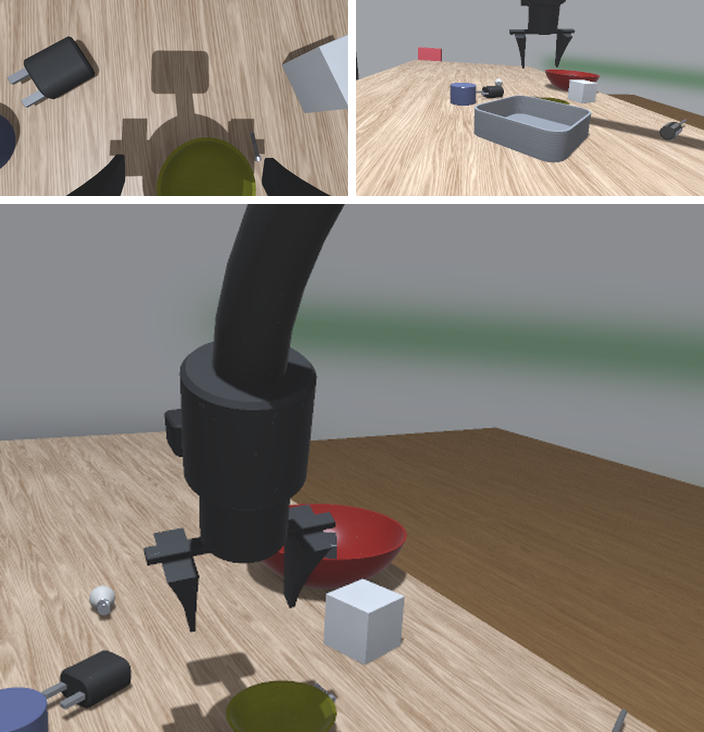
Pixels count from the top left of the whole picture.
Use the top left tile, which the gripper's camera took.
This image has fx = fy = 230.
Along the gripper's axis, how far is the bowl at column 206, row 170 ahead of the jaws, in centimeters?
7.4cm

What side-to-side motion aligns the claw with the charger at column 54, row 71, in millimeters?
103mm to the left

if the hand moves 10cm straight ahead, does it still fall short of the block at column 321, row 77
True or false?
False

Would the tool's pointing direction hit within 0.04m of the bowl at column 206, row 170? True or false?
False

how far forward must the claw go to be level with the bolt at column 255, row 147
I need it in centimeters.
8.6cm

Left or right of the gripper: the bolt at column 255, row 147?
Right

